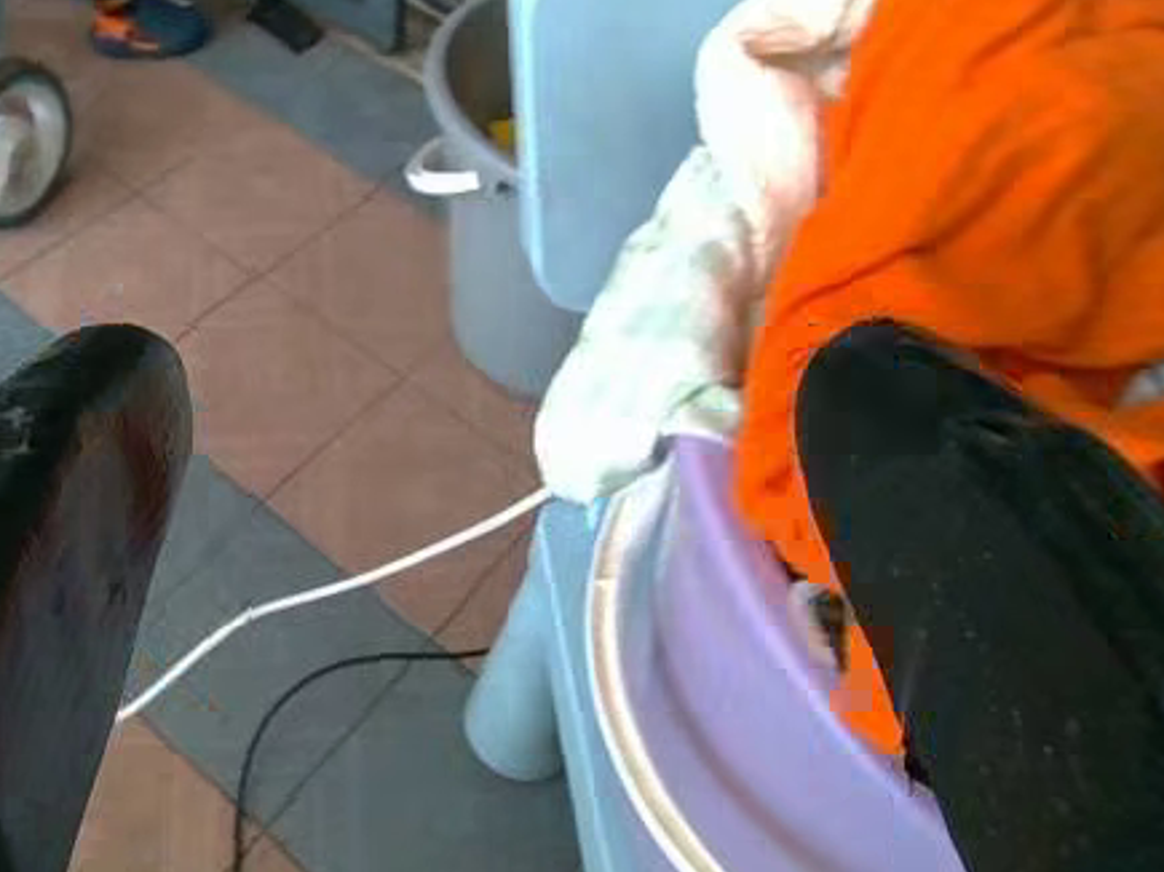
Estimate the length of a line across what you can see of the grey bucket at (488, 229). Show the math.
Real size ≈ 34.0 cm
Endpoints: (442, 26), (526, 394)
Apparent size = √((526 - 442)² + (394 - 26)²) = 377 px
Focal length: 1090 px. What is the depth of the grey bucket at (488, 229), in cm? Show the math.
Distance from the camera = focal length × real size / apparent size = 1090 × 34.0 / 377 = 98.3 cm
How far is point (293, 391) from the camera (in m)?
1.017
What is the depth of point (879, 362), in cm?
9.2
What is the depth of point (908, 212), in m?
0.297
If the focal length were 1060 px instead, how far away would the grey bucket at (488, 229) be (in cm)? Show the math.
Distance from the camera = focal length × real size / apparent size = 1060 × 34.0 / 377 = 95.6 cm
